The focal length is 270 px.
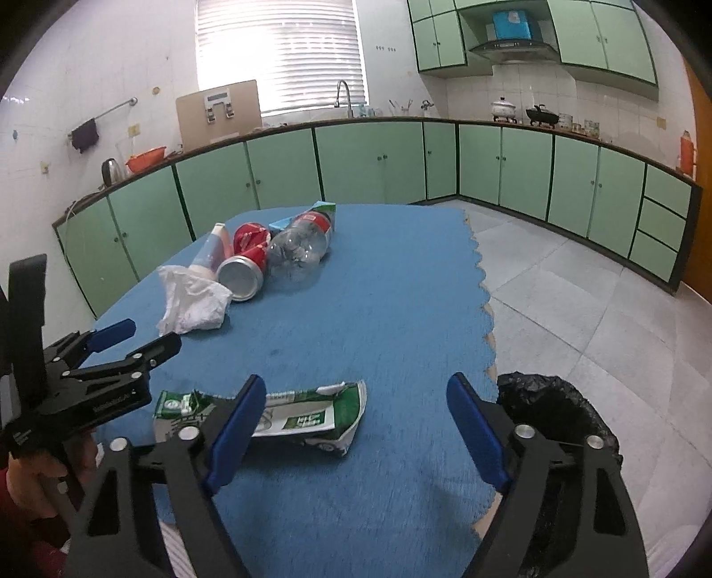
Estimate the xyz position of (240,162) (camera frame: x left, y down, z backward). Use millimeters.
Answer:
(669, -811, -1323)

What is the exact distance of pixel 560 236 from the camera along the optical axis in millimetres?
1555

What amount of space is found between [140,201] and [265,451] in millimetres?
1622

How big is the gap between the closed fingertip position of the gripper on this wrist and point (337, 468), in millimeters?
62

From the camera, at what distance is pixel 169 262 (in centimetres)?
45.0

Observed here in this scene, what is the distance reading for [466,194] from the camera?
88.32 inches

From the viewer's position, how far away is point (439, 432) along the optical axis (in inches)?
5.81

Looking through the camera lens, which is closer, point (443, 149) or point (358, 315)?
point (358, 315)

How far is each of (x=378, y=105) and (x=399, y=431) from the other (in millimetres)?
2678

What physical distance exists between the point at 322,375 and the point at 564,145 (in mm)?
2111

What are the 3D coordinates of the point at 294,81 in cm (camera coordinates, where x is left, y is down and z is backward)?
(49.5, -177.8, -161.0)

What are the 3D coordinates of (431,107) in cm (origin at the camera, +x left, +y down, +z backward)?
(-78.2, -204.9, -225.2)

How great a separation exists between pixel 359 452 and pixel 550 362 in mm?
903

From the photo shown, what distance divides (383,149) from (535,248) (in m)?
1.233

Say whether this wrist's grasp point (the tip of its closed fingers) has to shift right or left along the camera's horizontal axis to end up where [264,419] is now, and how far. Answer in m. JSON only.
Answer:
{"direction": "left", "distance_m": 0.059}

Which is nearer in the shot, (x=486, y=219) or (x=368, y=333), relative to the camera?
(x=368, y=333)

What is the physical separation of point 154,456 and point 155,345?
135mm

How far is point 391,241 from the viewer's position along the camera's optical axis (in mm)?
380

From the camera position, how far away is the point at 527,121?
170.5cm

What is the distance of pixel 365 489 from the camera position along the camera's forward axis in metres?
0.126

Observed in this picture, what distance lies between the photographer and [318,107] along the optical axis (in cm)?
182.8

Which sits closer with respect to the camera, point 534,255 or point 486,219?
point 534,255

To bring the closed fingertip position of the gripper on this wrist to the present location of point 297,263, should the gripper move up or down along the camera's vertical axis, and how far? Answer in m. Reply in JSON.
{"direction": "up", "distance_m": 0.079}

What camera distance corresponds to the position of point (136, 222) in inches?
44.36

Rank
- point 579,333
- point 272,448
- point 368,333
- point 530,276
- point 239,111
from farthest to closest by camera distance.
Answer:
point 239,111
point 530,276
point 579,333
point 368,333
point 272,448

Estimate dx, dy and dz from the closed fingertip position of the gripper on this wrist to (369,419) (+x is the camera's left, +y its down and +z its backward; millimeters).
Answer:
(-7, 38, -35)

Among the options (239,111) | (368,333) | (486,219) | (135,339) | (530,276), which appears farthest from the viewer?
(486,219)
